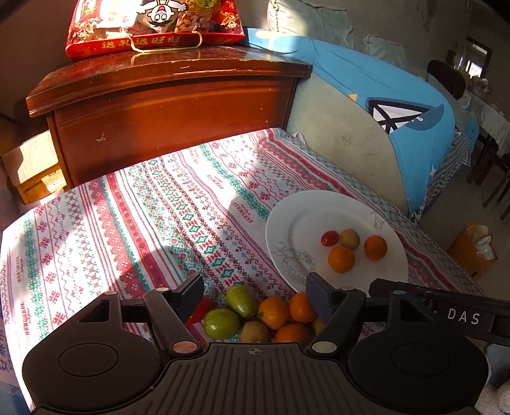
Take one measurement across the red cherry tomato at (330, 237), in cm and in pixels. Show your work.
True size ≈ 2.5 cm
Endpoints: (322, 245), (337, 232)
Apparent size = √((337 − 322)² + (245 − 232)²) = 20 px
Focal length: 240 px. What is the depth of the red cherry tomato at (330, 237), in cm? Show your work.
Depth = focal length × true size ÷ apparent size = 240 × 2.5 ÷ 20 = 30.0 cm
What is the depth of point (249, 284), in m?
0.243
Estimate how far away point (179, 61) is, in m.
0.253
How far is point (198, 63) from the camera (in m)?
0.271
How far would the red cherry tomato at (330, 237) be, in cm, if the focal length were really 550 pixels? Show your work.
Depth = focal length × true size ÷ apparent size = 550 × 2.5 ÷ 20 = 68.8 cm
